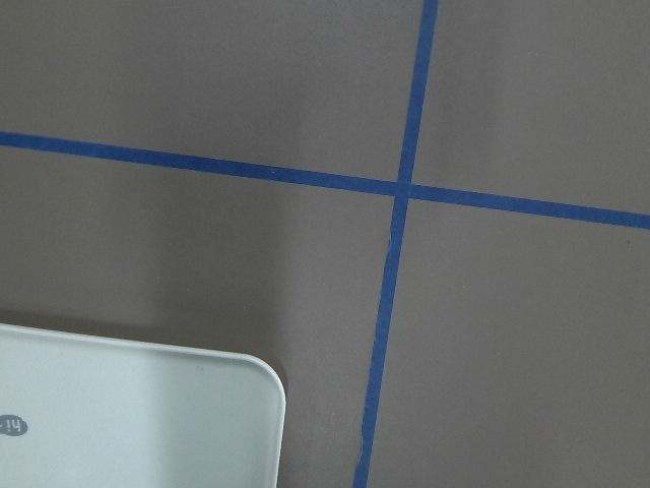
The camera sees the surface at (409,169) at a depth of 33 cm.
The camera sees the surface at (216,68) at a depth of 33 cm.
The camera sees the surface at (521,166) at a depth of 33 cm.
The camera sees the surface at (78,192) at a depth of 33 cm.
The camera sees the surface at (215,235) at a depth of 34 cm.
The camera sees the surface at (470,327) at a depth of 34 cm.
